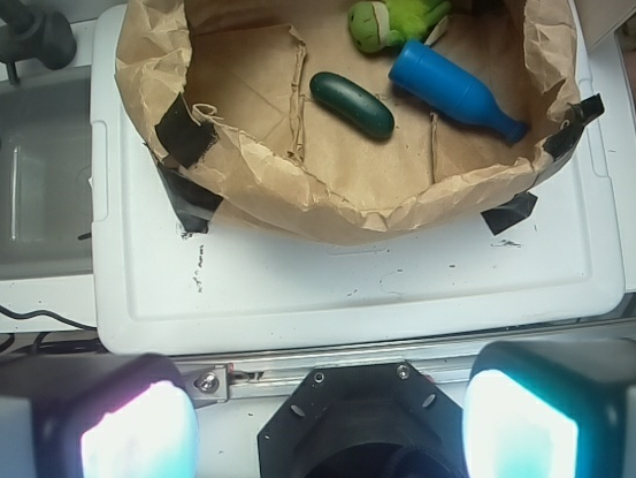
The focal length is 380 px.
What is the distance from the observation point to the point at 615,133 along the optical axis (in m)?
0.308

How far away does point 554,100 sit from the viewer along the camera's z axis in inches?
7.85

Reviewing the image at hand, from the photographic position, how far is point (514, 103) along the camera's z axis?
0.292 metres

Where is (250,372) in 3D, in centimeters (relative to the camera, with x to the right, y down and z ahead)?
(-5.2, 10.2, 28.7)

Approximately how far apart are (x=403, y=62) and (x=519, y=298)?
0.203m

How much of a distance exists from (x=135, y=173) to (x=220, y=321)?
0.451ft

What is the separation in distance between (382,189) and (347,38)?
0.132 meters

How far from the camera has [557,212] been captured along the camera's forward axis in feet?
1.000

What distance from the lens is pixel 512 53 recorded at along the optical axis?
0.291 meters

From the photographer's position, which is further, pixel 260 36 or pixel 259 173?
pixel 260 36

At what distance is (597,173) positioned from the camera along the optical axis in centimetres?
30.5

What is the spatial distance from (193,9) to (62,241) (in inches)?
8.95

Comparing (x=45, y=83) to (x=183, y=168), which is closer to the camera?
(x=183, y=168)

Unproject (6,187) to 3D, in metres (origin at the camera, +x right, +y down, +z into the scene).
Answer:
(-0.296, -0.050, 0.338)

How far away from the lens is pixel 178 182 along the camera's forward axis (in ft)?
0.691

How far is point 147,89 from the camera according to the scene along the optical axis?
0.624ft

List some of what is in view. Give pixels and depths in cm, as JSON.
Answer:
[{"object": "blue bottle", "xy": [454, 91], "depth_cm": 27.9}]
